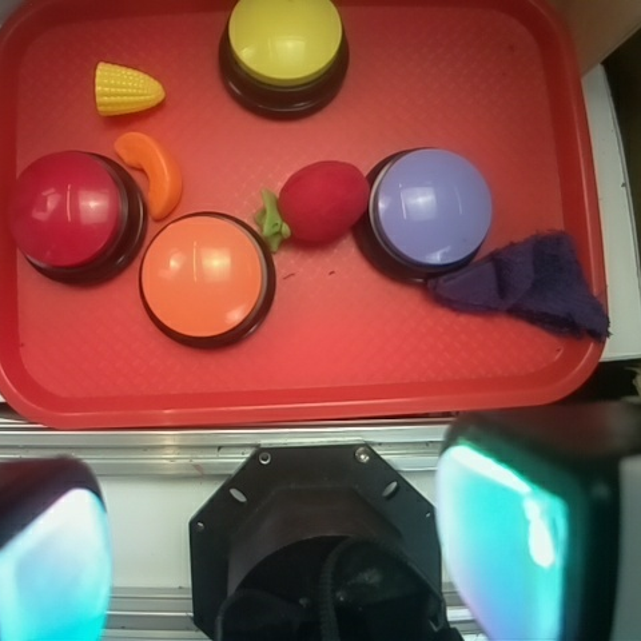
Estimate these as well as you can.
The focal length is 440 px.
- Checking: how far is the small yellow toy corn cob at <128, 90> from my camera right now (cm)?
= 27.7
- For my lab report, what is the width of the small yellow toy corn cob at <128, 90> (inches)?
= 1.2
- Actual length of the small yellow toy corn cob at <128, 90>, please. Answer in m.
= 0.043
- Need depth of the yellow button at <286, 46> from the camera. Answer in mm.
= 263
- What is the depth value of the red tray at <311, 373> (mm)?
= 294
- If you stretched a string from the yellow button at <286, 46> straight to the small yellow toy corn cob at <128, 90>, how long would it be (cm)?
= 10.4
